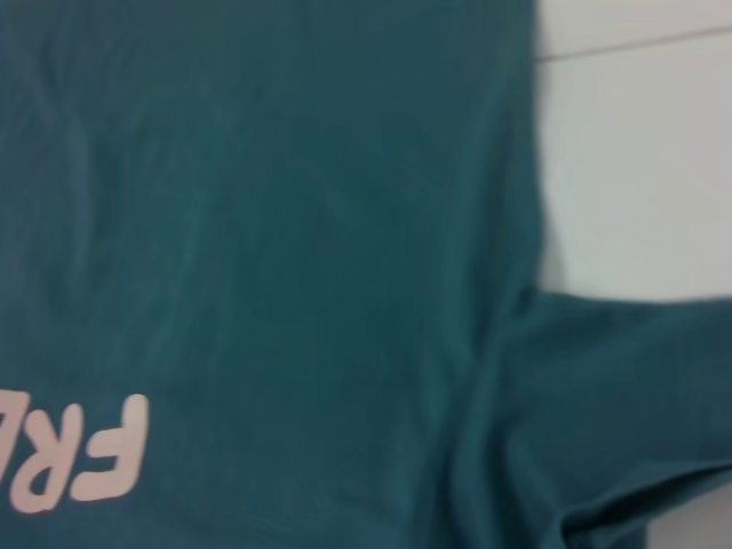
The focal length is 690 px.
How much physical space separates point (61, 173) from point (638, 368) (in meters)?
0.360

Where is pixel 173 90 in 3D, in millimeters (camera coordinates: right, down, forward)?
(-127, -119, 445)

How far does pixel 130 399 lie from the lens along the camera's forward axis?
330mm

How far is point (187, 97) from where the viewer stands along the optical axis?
1.431ft

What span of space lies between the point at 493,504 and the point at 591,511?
34mm

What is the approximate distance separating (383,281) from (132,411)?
0.436 ft

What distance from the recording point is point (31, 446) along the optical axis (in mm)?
337

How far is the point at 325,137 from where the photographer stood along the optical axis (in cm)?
37.6

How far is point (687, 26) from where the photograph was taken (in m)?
0.332

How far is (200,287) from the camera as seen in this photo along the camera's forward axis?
0.351 m

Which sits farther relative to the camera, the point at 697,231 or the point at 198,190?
the point at 198,190

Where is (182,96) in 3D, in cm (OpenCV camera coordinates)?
(-11.9, -11.3, 43.8)

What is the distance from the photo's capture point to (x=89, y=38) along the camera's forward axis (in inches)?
20.10

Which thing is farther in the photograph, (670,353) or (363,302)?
(363,302)

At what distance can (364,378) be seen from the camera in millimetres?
292

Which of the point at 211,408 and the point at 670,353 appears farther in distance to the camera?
the point at 211,408

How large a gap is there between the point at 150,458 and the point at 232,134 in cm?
18.9

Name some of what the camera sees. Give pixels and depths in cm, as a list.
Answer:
- shirt [286, 229]: 35.2 cm
